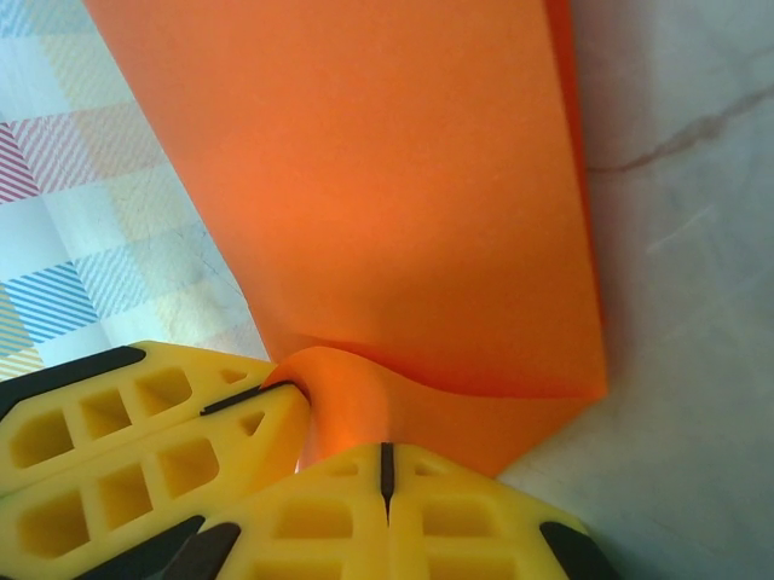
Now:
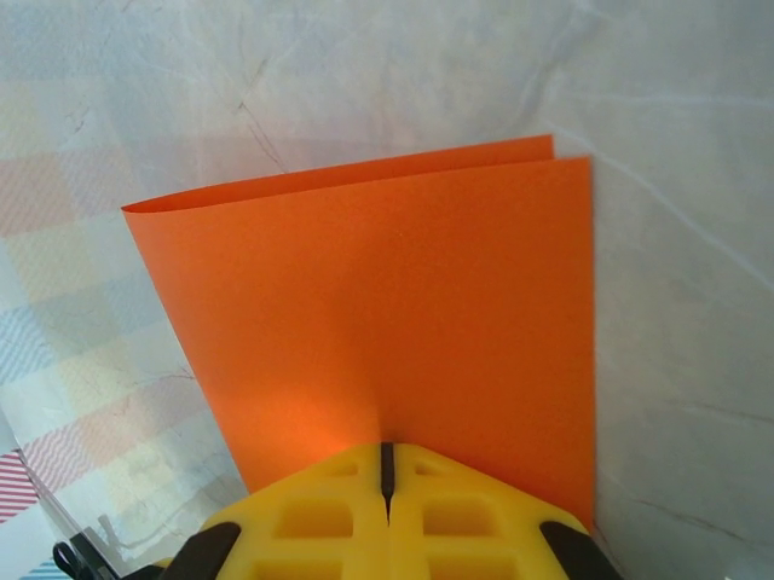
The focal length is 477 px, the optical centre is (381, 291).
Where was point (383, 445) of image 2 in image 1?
on the gripper
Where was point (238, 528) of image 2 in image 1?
on the gripper
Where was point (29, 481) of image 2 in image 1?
hidden
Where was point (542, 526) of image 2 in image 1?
on the gripper
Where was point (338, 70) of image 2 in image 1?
out of view
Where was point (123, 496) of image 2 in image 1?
hidden
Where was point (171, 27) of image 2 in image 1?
out of view
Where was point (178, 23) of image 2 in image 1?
out of view
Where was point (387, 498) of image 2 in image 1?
on the gripper
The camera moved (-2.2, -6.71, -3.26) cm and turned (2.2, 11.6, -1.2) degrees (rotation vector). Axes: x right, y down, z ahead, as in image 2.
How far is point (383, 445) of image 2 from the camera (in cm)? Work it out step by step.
In image 1: it moves with the camera, so can't triangulate
Depth ≈ 8.8 cm
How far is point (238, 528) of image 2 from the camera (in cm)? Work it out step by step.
In image 1: it moves with the camera, so can't triangulate
Depth ≈ 6.2 cm
